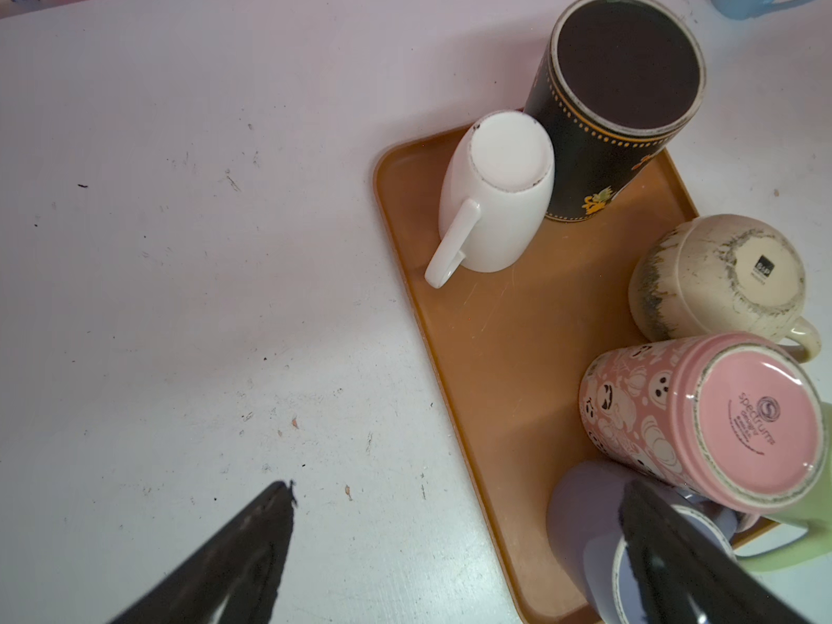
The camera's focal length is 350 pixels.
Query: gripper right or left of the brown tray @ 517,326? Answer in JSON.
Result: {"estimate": "left"}
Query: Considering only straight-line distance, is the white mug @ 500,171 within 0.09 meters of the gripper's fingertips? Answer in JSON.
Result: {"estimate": false}
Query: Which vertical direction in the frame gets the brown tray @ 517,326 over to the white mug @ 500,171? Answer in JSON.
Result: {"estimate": "up"}
